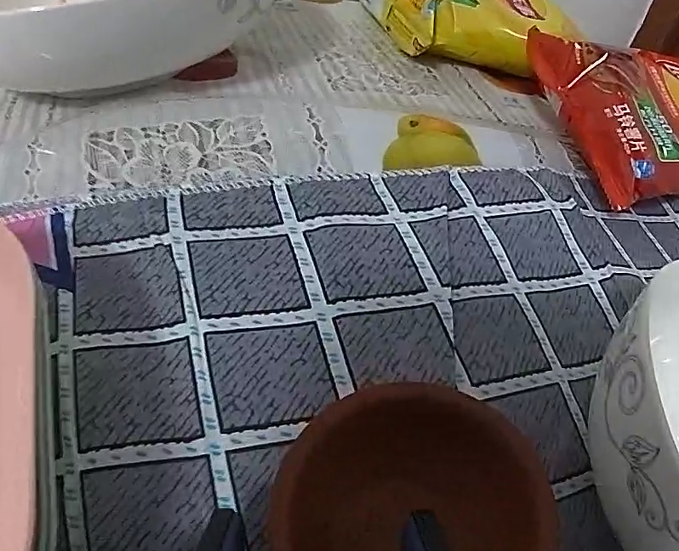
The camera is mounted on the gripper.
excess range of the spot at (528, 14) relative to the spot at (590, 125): 8.4 cm.
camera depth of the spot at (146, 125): 21.8 cm.
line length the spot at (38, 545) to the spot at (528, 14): 40.7 cm.
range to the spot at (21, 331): 10.5 cm.
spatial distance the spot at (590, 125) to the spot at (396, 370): 18.5 cm.
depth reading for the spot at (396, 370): 16.3 cm.
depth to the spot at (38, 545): 7.8 cm.
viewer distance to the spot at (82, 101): 23.4 cm.
